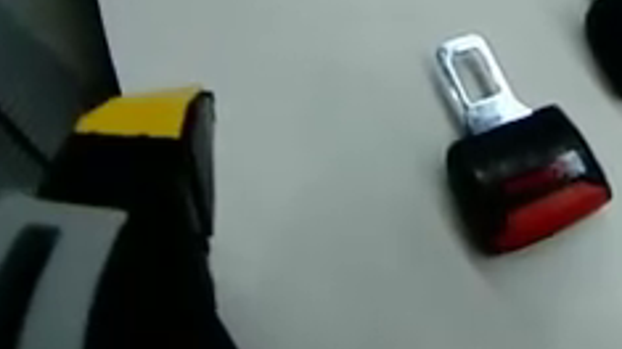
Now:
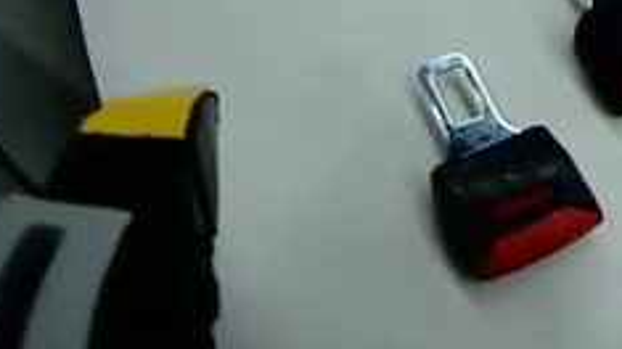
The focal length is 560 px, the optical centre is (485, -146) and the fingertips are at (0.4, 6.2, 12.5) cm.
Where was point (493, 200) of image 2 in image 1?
[506, 176]
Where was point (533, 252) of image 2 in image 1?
[544, 227]
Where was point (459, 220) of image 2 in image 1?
[473, 196]
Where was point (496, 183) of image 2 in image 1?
[509, 160]
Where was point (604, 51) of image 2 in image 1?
[614, 37]
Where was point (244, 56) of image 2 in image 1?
[259, 39]
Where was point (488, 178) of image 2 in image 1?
[501, 155]
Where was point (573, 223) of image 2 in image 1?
[584, 199]
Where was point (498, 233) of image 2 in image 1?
[511, 209]
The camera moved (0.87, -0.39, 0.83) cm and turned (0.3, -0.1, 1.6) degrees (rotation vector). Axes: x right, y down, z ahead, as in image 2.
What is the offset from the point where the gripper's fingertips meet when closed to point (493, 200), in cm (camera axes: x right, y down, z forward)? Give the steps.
Same point in image 1: (506, 176)
Lens distortion: too large to triangulate
Depth by eye ≈ 16.2 cm
Right of the camera ≈ 0.3 cm
Down from the camera ≈ 11.6 cm
From the fingertips = (right, down, depth) - fingertips = (0.3, 11.6, 16.2) - (0.4, 6.2, 12.5) = (-0.1, 5.4, 3.7) cm
If I closed now, would that point be between the fingertips? no
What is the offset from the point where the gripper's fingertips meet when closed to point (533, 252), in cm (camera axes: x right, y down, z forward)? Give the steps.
Same point in image 1: (544, 227)
Lens distortion: too large to triangulate
Depth by eye ≈ 15.7 cm
Right of the camera ≈ 1.7 cm
Down from the camera ≈ 13.8 cm
From the fingertips = (right, down, depth) - fingertips = (1.7, 13.8, 15.7) - (0.4, 6.2, 12.5) = (1.3, 7.6, 3.2) cm
If I closed now, would that point be between the fingertips? no
